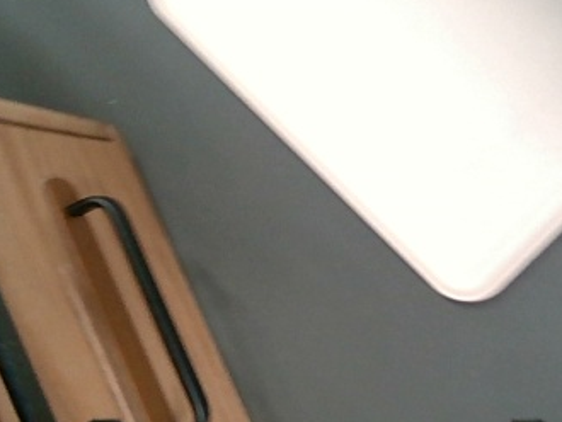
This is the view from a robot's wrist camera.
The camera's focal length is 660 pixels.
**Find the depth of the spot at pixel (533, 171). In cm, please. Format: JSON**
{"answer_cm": 48.4}

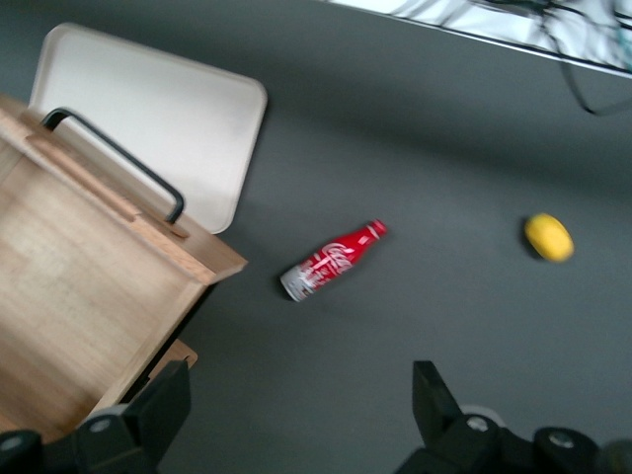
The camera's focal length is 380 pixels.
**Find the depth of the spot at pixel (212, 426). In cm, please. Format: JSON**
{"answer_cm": 67.1}

